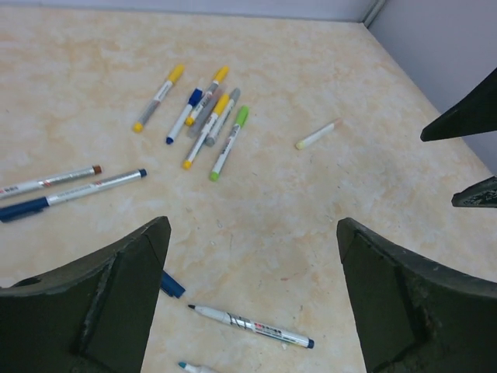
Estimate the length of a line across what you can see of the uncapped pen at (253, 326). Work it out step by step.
Real size ~ 13.5 cm
Endpoints: (188, 306), (314, 345)
Size in pixels = sqrt((314 - 188)**2 + (345 - 306)**2) = 132 px
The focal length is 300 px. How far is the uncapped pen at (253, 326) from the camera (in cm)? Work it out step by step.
Depth = focal length * real size / size in pixels = 300 * 13.5 / 132 = 30.7 cm
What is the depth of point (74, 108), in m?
0.365
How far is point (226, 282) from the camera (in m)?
0.322
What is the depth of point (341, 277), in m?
0.374
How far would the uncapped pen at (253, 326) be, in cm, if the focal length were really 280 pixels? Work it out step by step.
Depth = focal length * real size / size in pixels = 280 * 13.5 / 132 = 28.6 cm
